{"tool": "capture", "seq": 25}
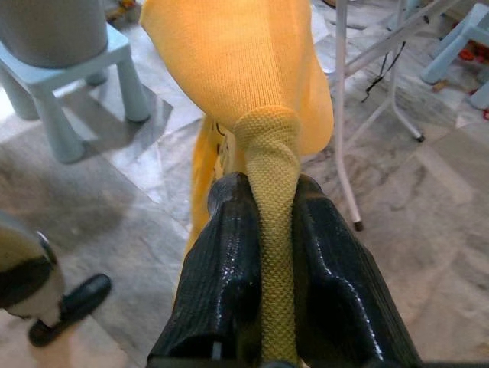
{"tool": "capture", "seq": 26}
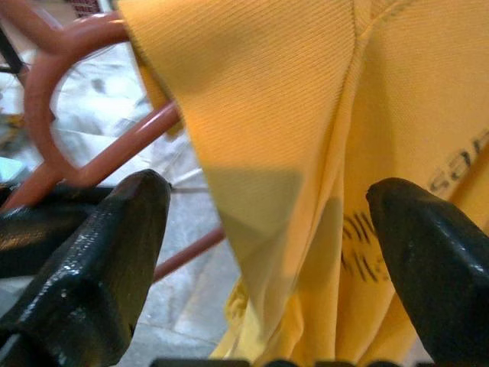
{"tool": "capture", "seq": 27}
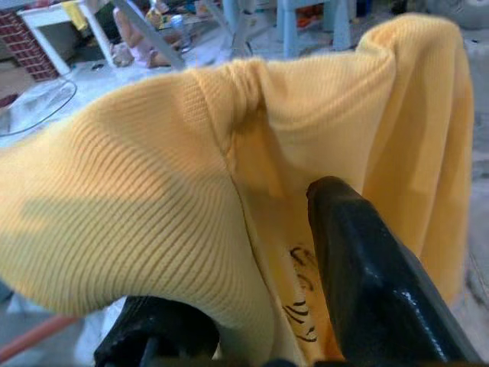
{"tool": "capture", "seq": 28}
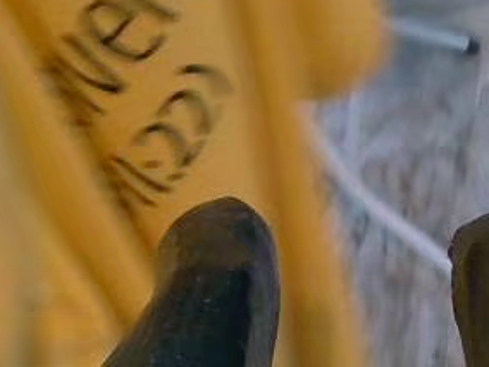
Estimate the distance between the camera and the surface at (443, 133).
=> 113.5 centimetres.
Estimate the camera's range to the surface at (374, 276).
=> 96.4 centimetres.
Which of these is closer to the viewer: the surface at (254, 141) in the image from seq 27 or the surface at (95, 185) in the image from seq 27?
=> The surface at (95, 185) in the image from seq 27.
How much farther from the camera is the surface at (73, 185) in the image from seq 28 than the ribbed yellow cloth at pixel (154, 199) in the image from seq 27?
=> 14.3 centimetres.
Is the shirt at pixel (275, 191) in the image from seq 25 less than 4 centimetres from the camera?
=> No.
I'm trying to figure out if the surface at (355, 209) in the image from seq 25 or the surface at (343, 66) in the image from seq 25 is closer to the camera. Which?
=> The surface at (343, 66) in the image from seq 25.
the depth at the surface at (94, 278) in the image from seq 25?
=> 76.6 centimetres.
